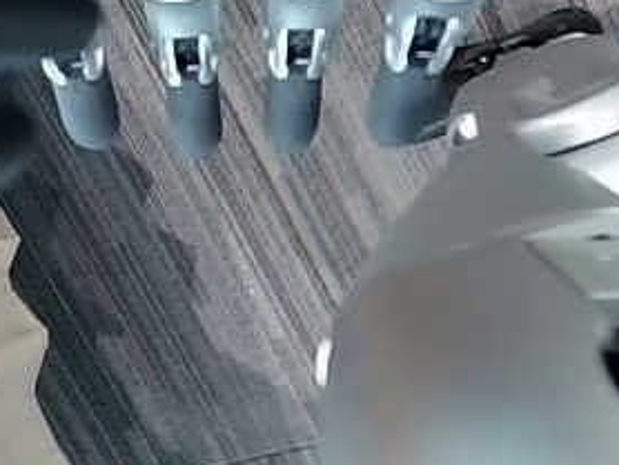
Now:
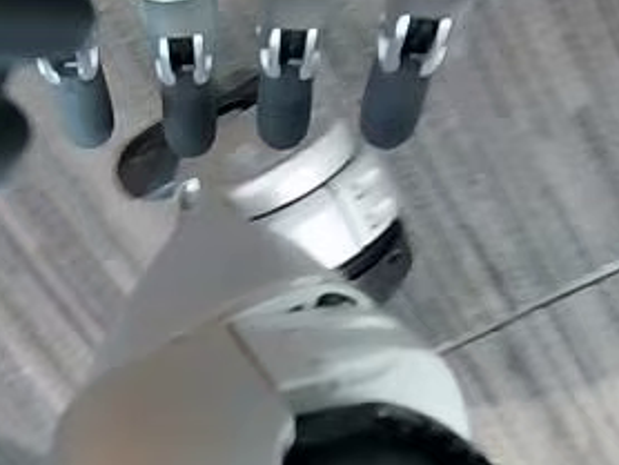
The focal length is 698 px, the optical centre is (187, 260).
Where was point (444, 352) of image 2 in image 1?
out of view
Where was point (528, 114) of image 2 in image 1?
out of view
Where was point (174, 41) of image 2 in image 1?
on the gripper
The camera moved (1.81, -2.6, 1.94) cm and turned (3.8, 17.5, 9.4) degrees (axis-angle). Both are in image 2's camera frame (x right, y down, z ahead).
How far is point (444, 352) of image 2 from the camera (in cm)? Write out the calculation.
Same point in image 1: out of view, so can't triangulate
Depth by eye ~ 67.0 cm
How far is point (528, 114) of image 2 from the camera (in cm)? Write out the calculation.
Same point in image 1: out of view, so can't triangulate
Depth by eye ~ 57.9 cm
